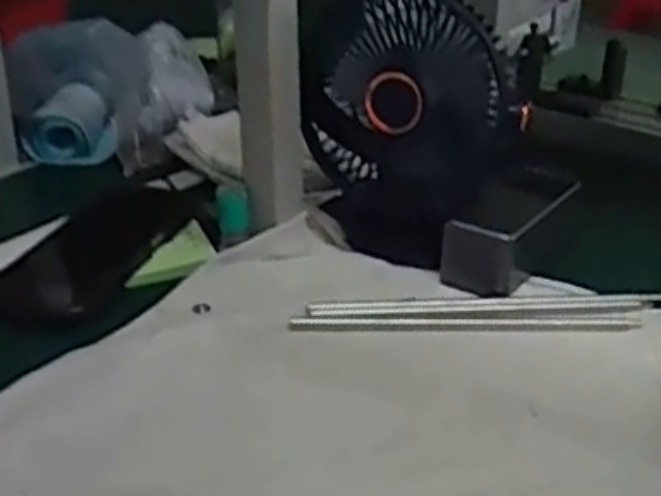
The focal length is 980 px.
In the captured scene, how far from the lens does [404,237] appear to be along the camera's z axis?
727 millimetres

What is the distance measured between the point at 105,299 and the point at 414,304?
0.668 feet

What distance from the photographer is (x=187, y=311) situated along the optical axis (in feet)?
2.176

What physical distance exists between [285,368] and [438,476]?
12.8 centimetres

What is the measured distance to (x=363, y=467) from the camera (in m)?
0.513

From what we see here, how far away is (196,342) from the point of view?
0.612 meters

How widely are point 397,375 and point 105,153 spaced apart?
447 mm

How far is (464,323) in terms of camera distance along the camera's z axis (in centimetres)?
63.9

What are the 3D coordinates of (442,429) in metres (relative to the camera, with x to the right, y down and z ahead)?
(0.062, 0.101, 0.537)

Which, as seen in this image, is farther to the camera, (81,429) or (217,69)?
(217,69)

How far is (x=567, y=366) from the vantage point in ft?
1.924

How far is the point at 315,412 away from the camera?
552 mm

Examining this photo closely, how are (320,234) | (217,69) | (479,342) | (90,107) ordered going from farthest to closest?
1. (217,69)
2. (90,107)
3. (320,234)
4. (479,342)

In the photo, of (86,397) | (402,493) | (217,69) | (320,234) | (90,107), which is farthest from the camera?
(217,69)

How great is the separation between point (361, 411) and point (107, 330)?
176 millimetres

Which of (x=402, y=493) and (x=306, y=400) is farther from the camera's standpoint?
(x=306, y=400)

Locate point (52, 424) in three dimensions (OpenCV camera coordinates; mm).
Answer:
(-145, 93, 537)

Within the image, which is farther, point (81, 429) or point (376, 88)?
point (376, 88)

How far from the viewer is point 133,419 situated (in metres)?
0.542

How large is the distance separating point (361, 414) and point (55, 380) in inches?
6.76

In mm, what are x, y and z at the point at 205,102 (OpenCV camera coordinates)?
(-120, -142, 971)

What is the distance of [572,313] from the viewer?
646 mm

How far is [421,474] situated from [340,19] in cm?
33.4
